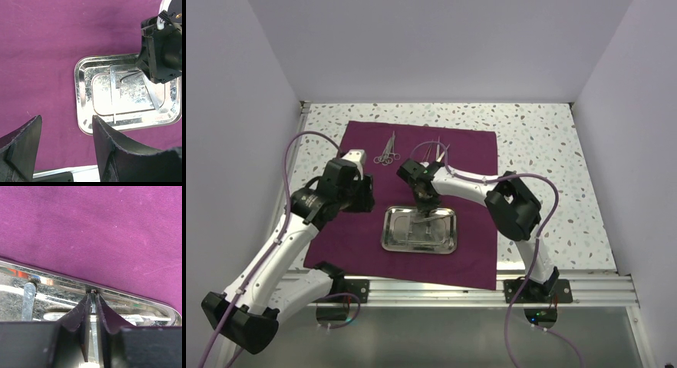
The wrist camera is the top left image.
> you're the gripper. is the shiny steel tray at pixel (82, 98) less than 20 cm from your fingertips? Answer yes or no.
Yes
